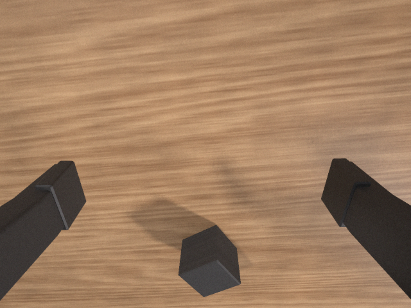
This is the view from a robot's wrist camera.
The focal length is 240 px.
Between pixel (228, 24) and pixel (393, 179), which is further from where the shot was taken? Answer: pixel (393, 179)
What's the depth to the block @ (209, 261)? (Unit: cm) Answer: 24.0
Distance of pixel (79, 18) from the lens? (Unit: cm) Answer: 17.3
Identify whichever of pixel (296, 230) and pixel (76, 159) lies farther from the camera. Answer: pixel (296, 230)
